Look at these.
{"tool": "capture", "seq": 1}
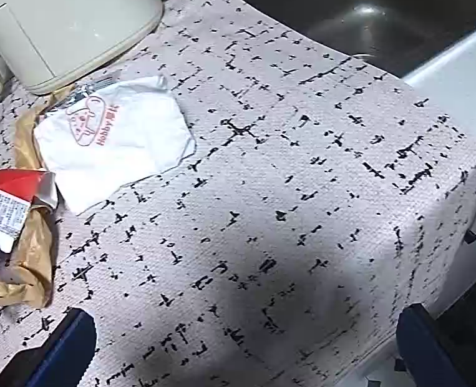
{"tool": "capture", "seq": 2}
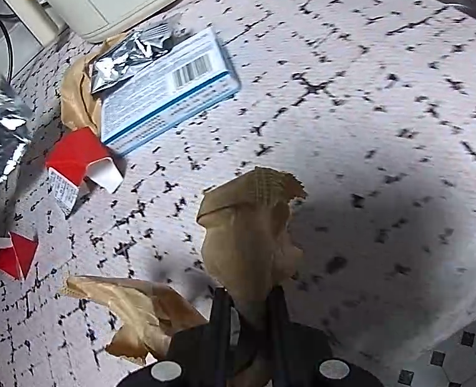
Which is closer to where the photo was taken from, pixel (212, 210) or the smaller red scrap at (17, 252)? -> pixel (212, 210)
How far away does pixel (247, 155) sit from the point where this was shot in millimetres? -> 226
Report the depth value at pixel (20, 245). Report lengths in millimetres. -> 269
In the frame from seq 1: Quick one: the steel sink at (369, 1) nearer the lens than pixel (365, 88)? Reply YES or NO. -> NO
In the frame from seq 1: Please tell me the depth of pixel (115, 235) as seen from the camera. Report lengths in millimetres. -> 262
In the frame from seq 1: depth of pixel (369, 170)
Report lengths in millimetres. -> 231
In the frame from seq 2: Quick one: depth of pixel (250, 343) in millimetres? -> 111
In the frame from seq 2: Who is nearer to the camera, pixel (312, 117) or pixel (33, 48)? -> pixel (312, 117)
